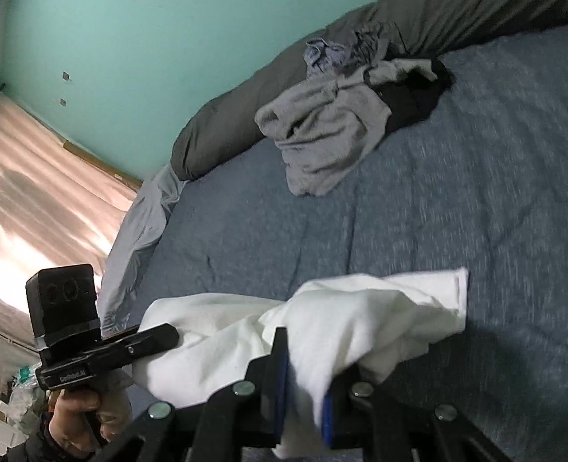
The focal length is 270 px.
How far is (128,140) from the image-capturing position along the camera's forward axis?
5.500 feet

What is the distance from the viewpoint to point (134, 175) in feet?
6.758

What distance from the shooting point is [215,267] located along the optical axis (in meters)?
0.729

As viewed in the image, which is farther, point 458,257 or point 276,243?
point 276,243

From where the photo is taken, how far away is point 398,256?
1.170 feet

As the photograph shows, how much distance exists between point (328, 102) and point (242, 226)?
39.8 centimetres

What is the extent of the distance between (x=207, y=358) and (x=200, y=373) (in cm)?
1.2

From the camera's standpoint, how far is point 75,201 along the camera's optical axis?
1.703m

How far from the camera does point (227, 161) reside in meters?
1.169

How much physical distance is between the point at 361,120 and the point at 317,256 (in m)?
0.333

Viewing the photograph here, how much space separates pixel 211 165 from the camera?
121.3cm

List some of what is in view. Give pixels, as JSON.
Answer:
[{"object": "pink curtain", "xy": [13, 211]}, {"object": "teal wall", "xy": [147, 51]}]

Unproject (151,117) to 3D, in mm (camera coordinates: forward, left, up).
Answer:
(1455, 820, 724)

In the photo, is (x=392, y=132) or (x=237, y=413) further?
(x=392, y=132)

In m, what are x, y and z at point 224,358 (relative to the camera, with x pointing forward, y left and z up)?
(0.142, 0.035, -0.072)

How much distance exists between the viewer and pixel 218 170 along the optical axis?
3.928 ft

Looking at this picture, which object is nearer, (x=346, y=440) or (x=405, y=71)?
(x=346, y=440)

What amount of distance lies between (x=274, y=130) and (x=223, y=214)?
317mm
